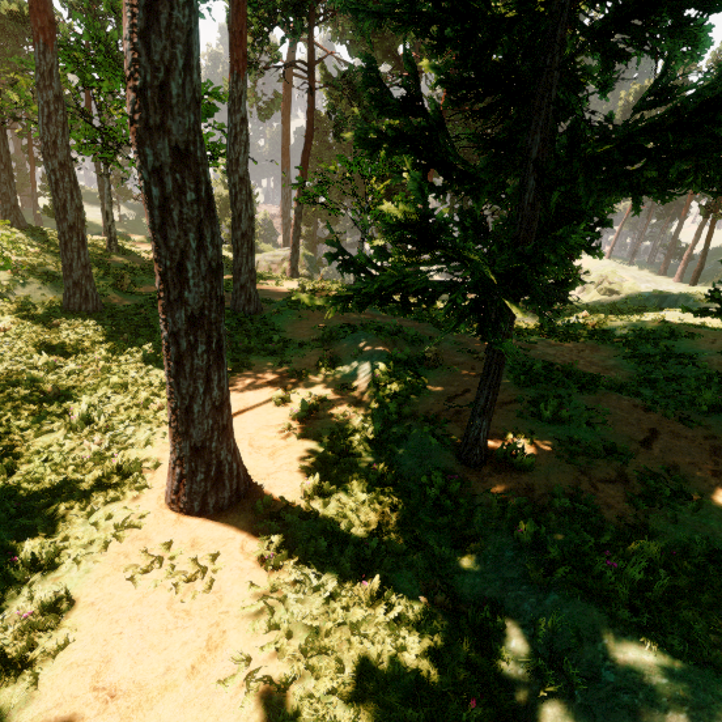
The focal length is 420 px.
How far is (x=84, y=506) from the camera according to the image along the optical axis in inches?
280

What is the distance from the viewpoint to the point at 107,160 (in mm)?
20703

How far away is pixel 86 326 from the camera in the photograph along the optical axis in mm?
15388

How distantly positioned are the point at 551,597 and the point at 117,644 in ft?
17.3

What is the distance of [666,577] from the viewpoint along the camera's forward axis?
5.04 meters

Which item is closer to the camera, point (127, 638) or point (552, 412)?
point (127, 638)

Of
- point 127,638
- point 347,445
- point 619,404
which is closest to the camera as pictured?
point 127,638

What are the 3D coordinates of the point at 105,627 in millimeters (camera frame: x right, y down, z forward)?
(-3185, 3315, 5247)

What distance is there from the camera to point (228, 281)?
26688mm

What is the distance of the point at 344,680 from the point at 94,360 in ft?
38.9

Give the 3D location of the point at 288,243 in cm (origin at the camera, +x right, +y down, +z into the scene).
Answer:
(-933, -1506, 5367)

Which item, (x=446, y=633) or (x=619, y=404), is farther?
(x=619, y=404)

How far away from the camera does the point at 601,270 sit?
6998 centimetres

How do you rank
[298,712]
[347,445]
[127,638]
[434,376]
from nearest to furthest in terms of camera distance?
[298,712], [127,638], [347,445], [434,376]

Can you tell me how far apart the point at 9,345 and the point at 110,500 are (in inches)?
370

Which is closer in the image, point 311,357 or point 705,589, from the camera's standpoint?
point 705,589

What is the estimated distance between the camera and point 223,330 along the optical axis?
21.0ft

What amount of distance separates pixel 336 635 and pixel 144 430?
6.52 meters

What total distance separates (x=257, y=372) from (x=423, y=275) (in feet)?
27.8

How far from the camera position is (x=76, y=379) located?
11.6 m

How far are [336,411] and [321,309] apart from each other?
8621 mm

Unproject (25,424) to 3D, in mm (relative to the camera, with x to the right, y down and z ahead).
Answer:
(-7351, 1388, 9186)

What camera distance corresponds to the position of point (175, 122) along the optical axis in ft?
16.8
